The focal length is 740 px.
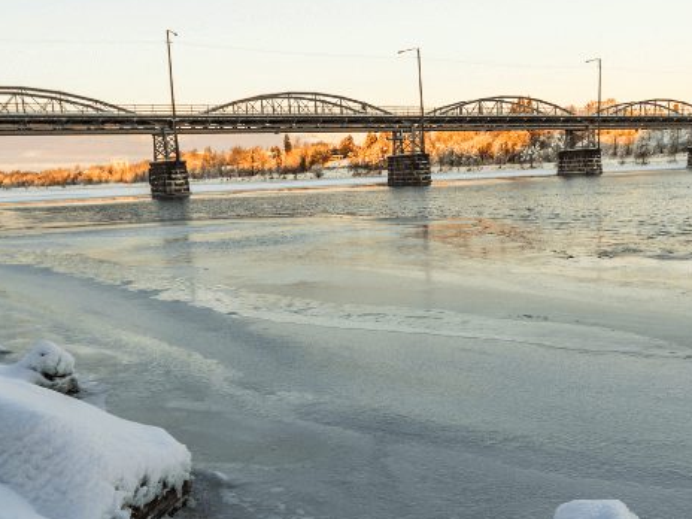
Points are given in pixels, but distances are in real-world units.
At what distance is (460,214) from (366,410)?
25.3 metres

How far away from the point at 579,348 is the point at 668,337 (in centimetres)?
111

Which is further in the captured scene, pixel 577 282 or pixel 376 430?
pixel 577 282

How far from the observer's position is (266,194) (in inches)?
2472

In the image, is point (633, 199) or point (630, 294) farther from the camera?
point (633, 199)

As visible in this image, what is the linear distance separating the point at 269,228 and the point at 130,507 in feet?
75.6

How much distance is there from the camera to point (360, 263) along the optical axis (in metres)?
16.0

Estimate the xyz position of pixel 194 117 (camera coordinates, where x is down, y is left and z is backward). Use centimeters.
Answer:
(-1317, 1376, -7131)

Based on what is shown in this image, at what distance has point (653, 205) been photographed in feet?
104

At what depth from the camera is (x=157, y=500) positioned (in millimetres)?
4464

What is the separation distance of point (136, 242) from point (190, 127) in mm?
50173

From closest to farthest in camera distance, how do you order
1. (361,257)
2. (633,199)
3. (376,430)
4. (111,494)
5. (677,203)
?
1. (111,494)
2. (376,430)
3. (361,257)
4. (677,203)
5. (633,199)

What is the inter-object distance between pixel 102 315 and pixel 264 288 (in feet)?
9.07

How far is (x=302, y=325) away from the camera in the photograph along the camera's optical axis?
9.78 meters

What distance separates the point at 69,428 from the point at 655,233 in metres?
18.3

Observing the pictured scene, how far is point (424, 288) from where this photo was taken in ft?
40.0

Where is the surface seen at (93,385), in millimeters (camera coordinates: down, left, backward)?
(1260, 2474, -7636)

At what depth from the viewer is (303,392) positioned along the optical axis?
6933 millimetres

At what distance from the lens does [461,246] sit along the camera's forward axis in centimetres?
1829

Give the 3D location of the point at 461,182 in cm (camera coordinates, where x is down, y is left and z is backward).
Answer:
(-802, -1227, -7686)

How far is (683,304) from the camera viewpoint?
31.9 feet

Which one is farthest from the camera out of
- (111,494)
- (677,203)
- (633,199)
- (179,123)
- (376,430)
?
(179,123)
